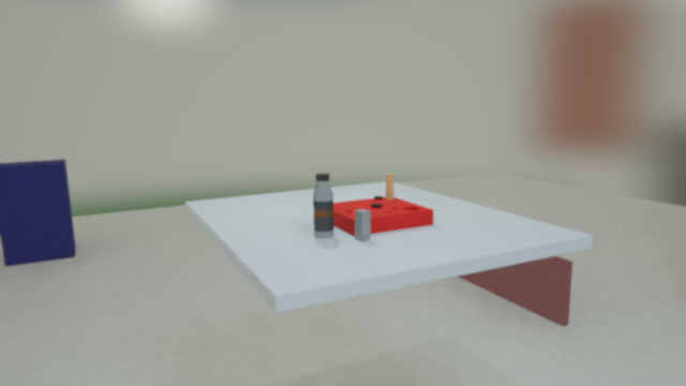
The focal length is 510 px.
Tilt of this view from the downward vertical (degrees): 79
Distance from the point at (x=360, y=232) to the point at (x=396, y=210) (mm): 150
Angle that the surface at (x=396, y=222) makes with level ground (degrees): 90
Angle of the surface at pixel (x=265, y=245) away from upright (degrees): 90
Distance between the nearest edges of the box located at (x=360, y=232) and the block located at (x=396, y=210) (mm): 17
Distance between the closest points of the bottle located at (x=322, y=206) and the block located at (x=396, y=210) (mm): 31
